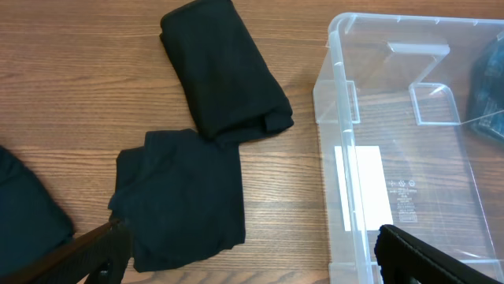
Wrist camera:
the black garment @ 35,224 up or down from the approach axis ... down
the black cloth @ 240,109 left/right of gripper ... left
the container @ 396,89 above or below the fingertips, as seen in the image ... above
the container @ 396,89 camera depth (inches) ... 17.1
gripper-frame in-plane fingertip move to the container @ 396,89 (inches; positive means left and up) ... [-9.6, -1.5]
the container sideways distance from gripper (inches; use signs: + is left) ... -9.6
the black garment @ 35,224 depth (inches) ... 12.1
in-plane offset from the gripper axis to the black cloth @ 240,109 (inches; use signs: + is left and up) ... [0.6, -1.5]
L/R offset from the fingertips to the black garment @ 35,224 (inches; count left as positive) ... 10.4
